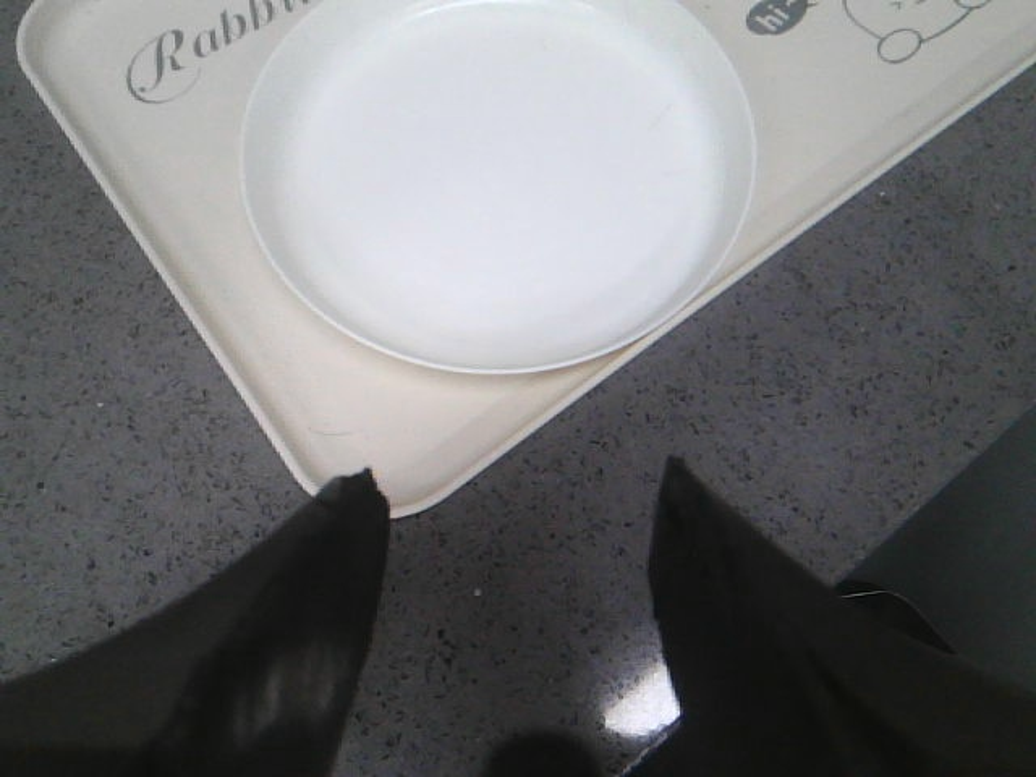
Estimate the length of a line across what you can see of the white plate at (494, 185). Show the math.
Actual size ≈ 18.4 cm
Opposite edges: (243, 186), (751, 186)
Size in the image = 751 - 243 = 508 px
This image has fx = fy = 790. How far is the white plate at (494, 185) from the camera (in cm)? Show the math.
Distance from the camera = focal length × actual size / size in the image = 790 × 18.4 / 508 = 28.6 cm
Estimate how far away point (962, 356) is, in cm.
28.3
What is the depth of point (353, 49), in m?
0.32
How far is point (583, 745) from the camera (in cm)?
23.4
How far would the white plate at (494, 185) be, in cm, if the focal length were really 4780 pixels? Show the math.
Distance from the camera = focal length × actual size / size in the image = 4780 × 18.4 / 508 = 173.1 cm
